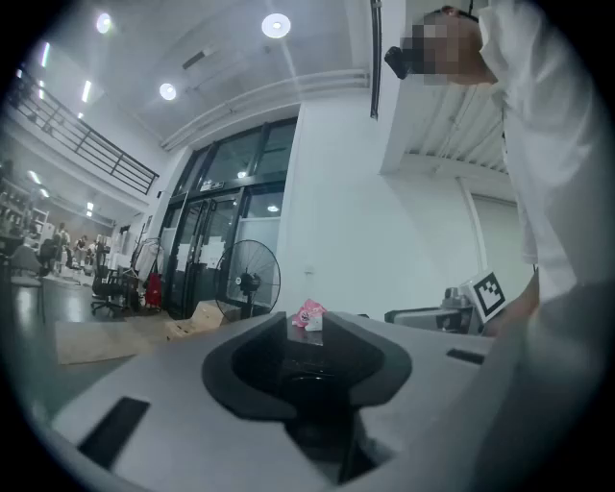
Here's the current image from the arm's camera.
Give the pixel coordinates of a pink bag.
(309, 314)
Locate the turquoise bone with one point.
I can't see the turquoise bone here.
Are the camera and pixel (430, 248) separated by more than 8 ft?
No.
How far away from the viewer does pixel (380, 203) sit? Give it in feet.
4.8 ft.
